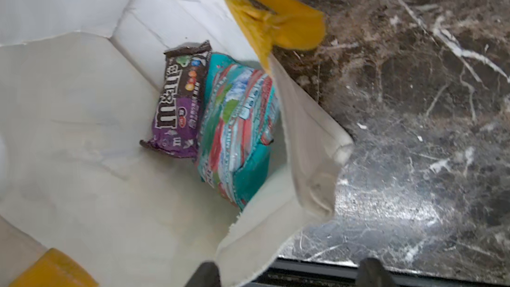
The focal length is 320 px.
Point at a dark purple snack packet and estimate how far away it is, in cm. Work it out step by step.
Pixel: (180, 108)
Edges: (168, 154), (182, 46)
Size in pixels = √((182 - 168)² + (154 - 46)²) = 109 px
Actual size ≈ 11.6 cm
Depth = focal length × actual size / size in pixels = 320 × 11.6 / 109 = 34.1 cm
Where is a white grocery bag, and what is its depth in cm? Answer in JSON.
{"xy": [42, 34], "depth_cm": 25.2}
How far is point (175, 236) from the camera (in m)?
0.24
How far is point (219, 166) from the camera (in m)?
0.26
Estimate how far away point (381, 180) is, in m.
0.33
